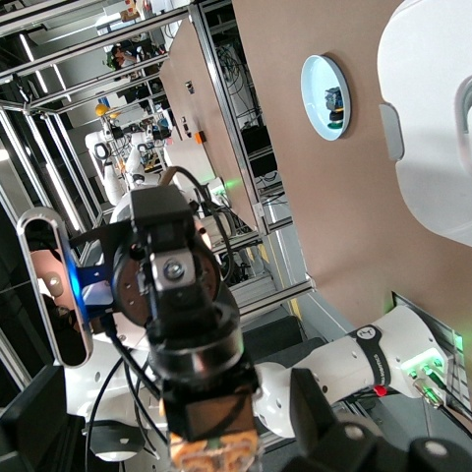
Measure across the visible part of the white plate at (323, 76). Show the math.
True size: about 17.2 cm
Opposite edges: (317, 55), (334, 138)
Size in pixels = sqrt((334 - 317)^2 + (138 - 55)^2) = 85 px
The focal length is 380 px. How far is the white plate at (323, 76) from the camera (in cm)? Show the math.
Distance = focal length * true size / size in pixels = 380 * 17.2 / 85 = 76.9 cm
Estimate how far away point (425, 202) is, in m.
0.400
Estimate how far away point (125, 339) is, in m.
0.315
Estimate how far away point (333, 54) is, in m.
0.743
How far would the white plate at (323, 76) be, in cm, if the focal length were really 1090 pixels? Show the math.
Distance = focal length * true size / size in pixels = 1090 * 17.2 / 85 = 220.6 cm
